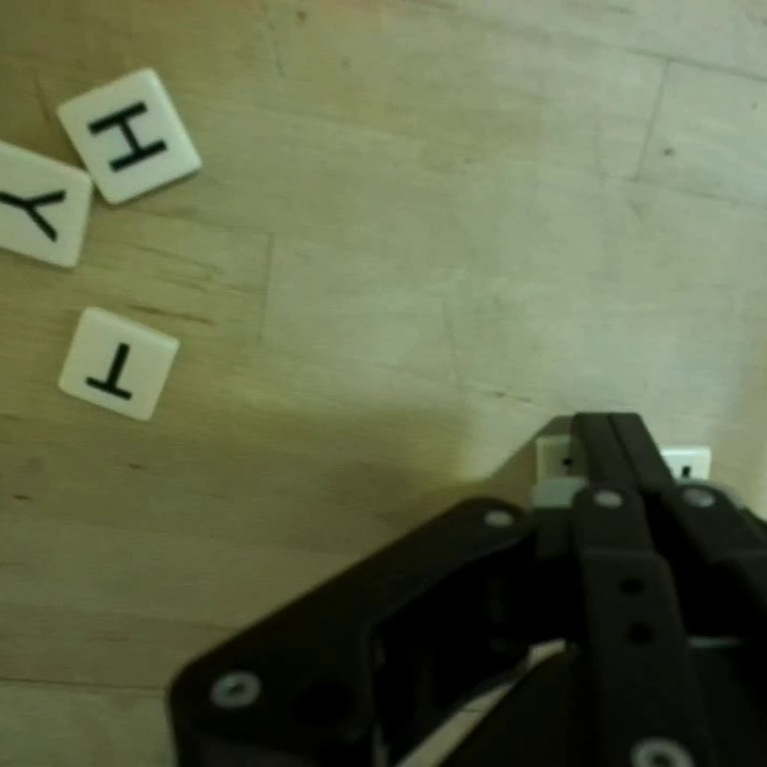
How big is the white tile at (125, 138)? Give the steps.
True size ≈ 1.9 cm
Endpoints: (83, 160), (177, 113)
Apparent size = sqrt((177 - 83)^2 + (160 - 113)^2) = 105 px
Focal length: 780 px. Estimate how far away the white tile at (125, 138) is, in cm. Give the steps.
Depth = focal length * true size / apparent size = 780 * 1.9 / 105 = 14.1 cm
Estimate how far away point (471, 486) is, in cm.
17.7
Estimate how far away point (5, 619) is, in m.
0.18
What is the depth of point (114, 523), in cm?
17.2
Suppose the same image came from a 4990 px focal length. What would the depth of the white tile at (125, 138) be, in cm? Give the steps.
Depth = focal length * true size / apparent size = 4990 * 1.9 / 105 = 90.3 cm
